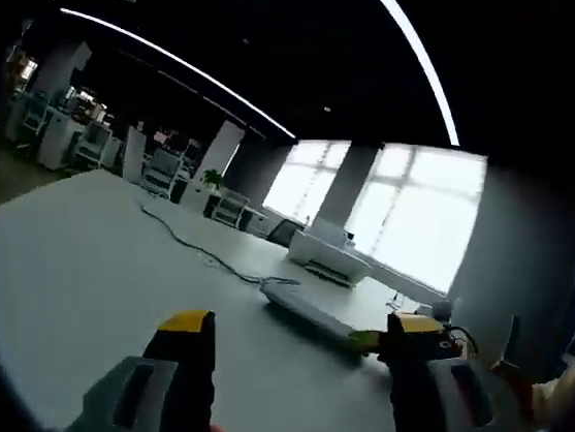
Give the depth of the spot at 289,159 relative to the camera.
It's 476.5 cm away.
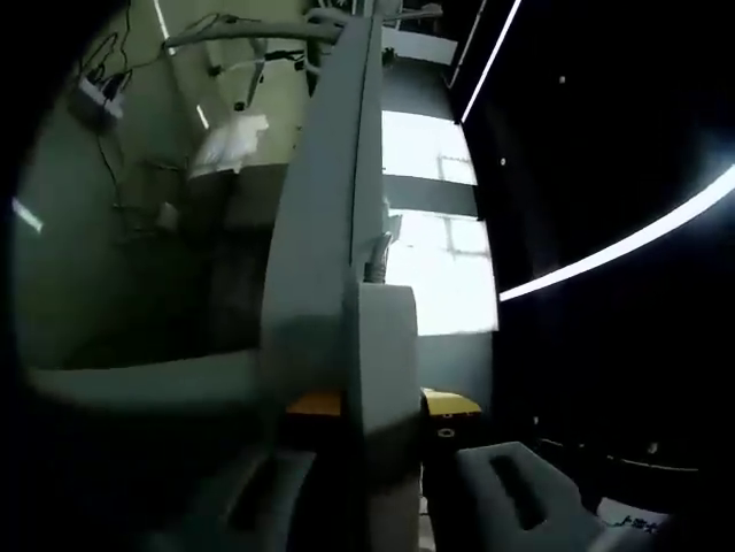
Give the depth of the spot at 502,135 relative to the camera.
It's 265.9 cm away.
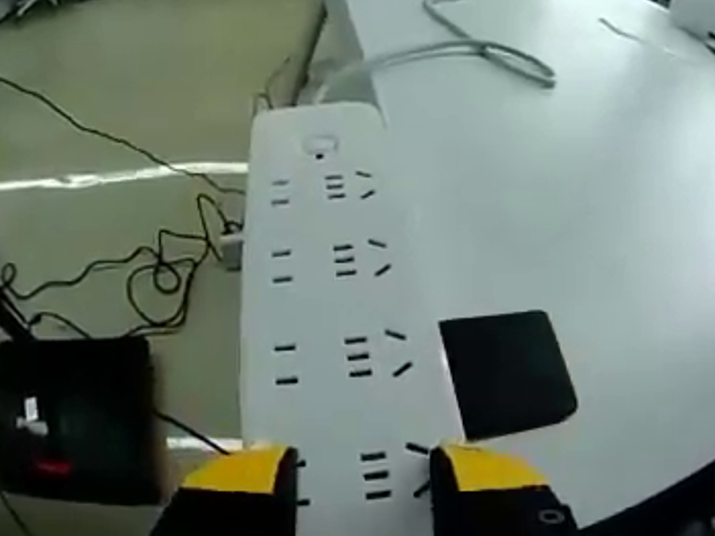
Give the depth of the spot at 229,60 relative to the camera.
It's 170.8 cm away.
